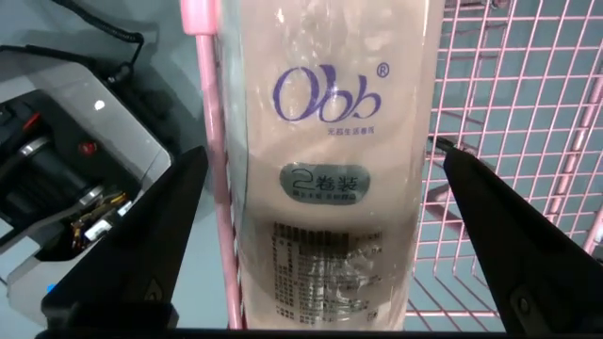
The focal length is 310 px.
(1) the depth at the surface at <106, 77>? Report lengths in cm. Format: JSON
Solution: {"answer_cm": 60.6}
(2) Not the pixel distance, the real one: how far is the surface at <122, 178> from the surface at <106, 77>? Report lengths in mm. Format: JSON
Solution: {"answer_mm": 204}
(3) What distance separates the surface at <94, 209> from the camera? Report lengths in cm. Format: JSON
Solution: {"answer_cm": 78.1}
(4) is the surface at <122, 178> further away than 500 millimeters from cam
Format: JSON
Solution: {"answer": true}
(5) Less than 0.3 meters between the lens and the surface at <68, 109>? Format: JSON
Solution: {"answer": false}
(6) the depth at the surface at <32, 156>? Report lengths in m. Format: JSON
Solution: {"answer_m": 0.633}
